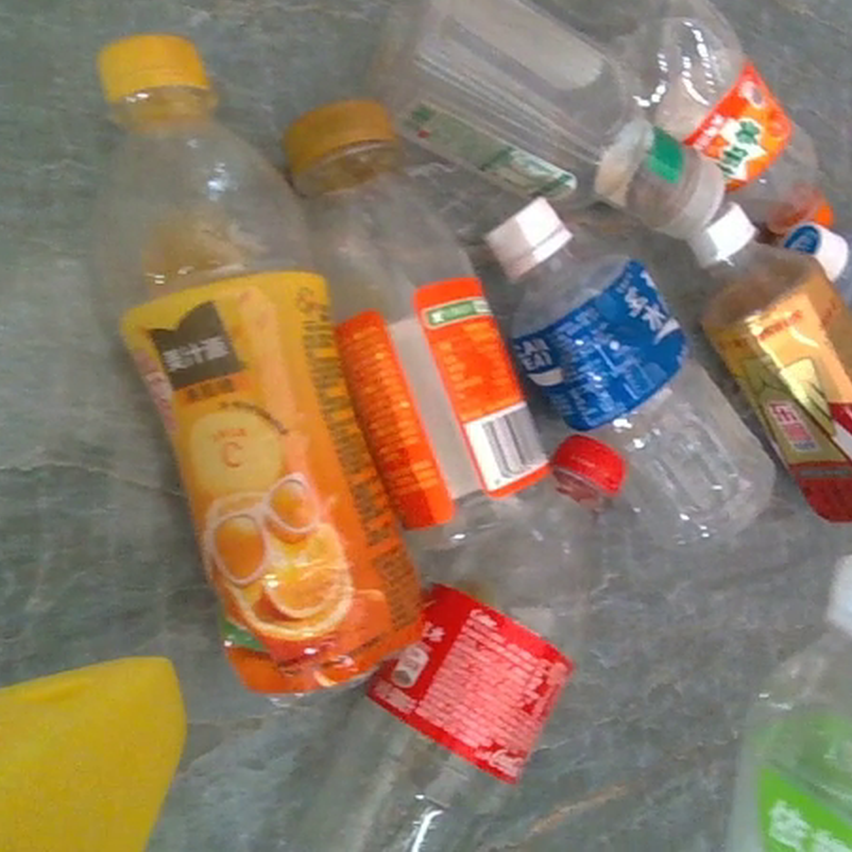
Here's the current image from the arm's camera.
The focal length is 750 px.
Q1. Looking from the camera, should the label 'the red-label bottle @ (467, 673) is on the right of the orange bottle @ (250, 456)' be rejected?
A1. no

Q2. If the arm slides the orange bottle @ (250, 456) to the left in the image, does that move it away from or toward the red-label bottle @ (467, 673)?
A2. away from

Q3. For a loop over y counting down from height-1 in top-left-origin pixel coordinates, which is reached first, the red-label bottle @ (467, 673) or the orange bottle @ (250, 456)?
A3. the red-label bottle

